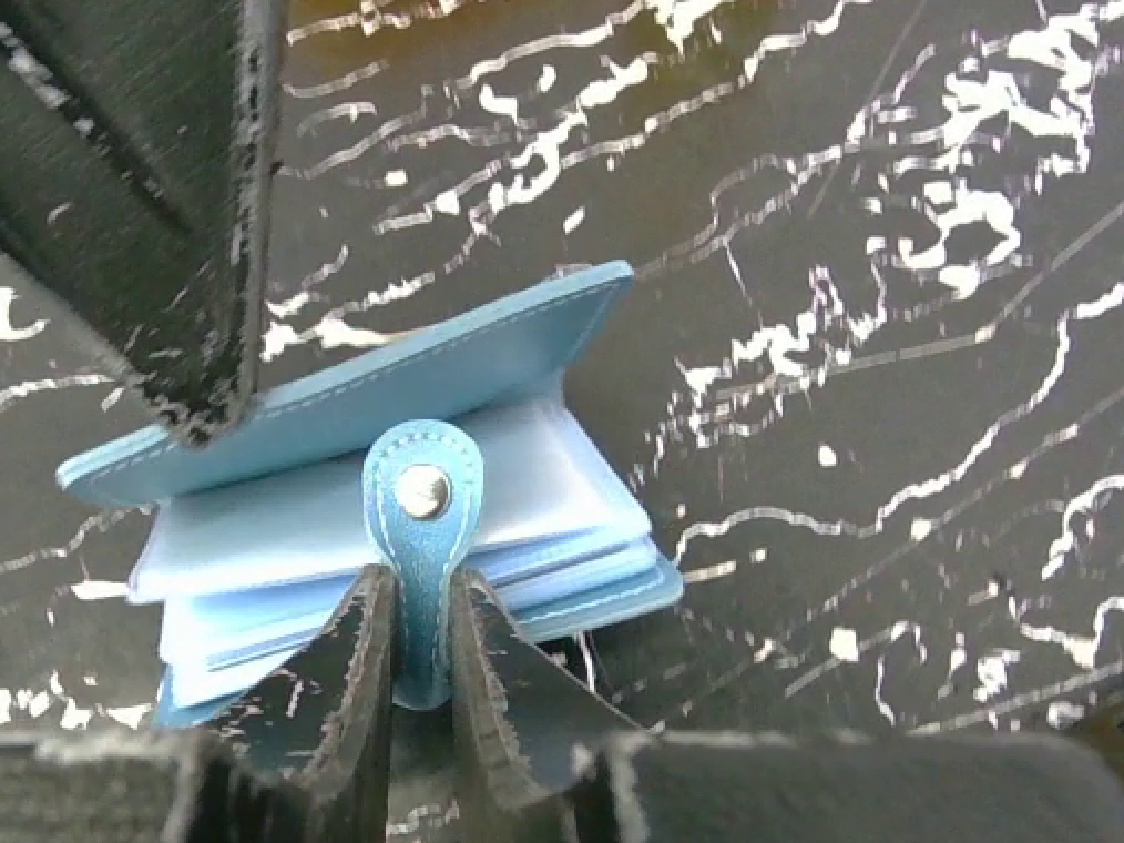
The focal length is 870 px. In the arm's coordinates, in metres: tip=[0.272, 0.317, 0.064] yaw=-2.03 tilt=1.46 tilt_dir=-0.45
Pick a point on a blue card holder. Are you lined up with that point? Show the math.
Blue card holder: at (260, 540)
Going straight down, the gripper lands at: (424, 595)
Gap right in the image: about -0.029 m
Gap up in the image: about 0.010 m
Image right, in the arm's axes = (cos(yaw), sin(yaw)) = (cos(-2.03), sin(-2.03)) = (-0.443, -0.896)
Image up, in the arm's axes = (-sin(yaw), cos(yaw)) = (0.896, -0.443)
Move = gap right * image right + gap up * image up = -0.029 * (-0.443, -0.896) + 0.010 * (0.896, -0.443) = (0.022, 0.022) m
New position = tip + move = (0.272, 0.317) + (0.022, 0.022) = (0.294, 0.339) m
Distance to move = sqrt(0.022^2 + 0.022^2) = 0.031 m
Lined up (within 0.02 m)? 0.031 >= 0.02, so no
